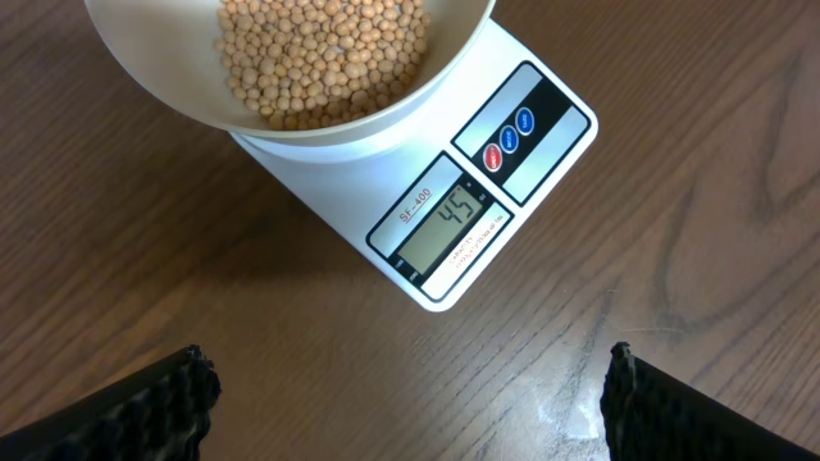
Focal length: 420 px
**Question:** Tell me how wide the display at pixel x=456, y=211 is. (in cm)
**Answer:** 2

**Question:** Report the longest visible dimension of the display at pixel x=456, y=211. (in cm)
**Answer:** 5

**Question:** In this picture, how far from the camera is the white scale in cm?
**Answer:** 24

